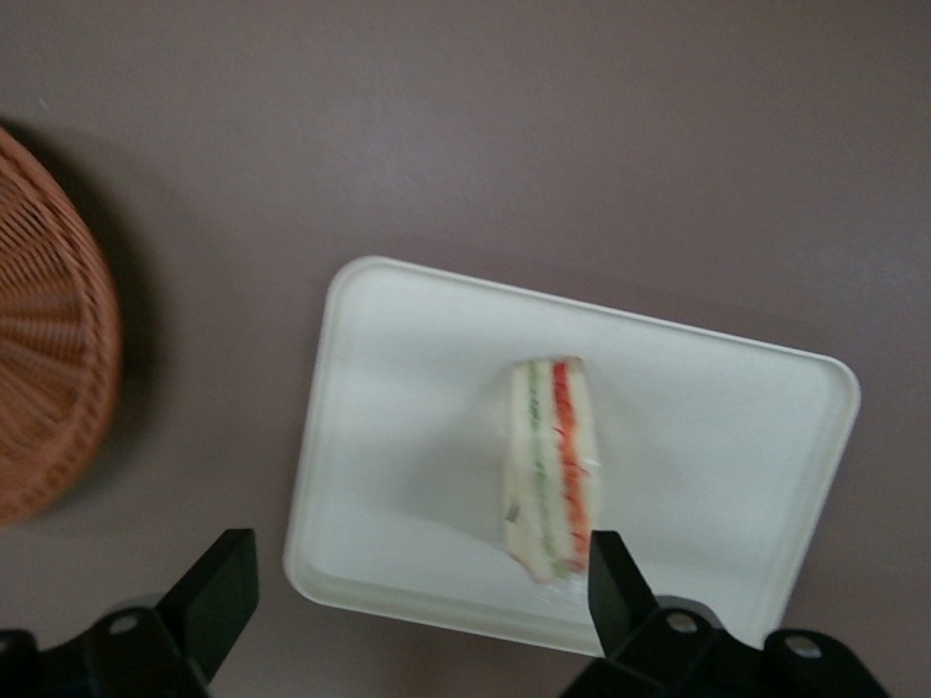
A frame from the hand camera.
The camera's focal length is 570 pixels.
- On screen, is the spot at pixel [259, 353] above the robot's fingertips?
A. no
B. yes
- B. yes
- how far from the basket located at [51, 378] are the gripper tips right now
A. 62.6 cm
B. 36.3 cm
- B. 36.3 cm
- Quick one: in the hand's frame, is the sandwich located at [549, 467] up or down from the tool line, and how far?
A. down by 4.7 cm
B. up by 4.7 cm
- A. down by 4.7 cm
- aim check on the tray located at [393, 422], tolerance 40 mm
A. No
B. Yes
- A. No
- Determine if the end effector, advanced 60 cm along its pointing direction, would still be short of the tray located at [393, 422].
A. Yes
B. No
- B. No
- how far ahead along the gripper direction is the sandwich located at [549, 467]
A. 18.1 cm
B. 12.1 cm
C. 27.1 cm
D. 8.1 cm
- A. 18.1 cm
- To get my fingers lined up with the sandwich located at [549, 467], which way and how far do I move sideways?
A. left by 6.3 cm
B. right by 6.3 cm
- B. right by 6.3 cm
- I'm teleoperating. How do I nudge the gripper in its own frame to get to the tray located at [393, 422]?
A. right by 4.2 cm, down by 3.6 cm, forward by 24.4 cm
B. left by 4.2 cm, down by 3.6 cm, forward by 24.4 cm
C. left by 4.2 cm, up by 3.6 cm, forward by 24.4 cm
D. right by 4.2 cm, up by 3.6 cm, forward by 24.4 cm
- B. left by 4.2 cm, down by 3.6 cm, forward by 24.4 cm
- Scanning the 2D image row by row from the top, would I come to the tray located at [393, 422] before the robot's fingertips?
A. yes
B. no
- A. yes
